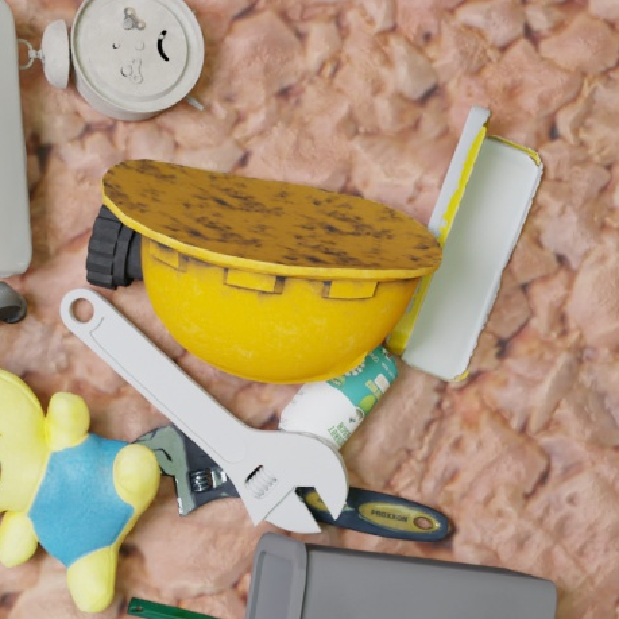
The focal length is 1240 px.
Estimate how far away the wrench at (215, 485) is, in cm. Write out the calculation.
Edge pixels: (135, 441), (447, 539)
Actual span across the view ≈ 26.5 cm
Span in the image = √((447 - 135)² + (539 - 441)²) = 327 px
Depth = focal length · actual span / span in the image = 1240 · 26.5 / 327 = 100.5 cm
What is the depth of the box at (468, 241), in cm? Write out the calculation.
Edge pixels: (507, 139), (421, 370)
Actual span across the view ≈ 20.1 cm
Span in the image = √((507 - 421)² + (370 - 139)²) = 246 px
Depth = focal length · actual span / span in the image = 1240 · 20.1 / 246 = 101.3 cm
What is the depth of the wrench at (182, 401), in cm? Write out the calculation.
Edge pixels: (60, 316), (345, 504)
Actual span across the view ≈ 26.7 cm
Span in the image = √((345 - 60)² + (504 - 316)²) = 341 px
Depth = focal length · actual span / span in the image = 1240 · 26.7 / 341 = 97.1 cm
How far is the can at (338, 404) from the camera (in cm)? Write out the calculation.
Edge pixels: (382, 346), (309, 435)
Actual span across the view ≈ 9.3 cm
Span in the image = √((382 - 309)² + (435 - 346)²) = 115 px
Depth = focal length · actual span / span in the image = 1240 · 9.3 / 115 = 100.3 cm
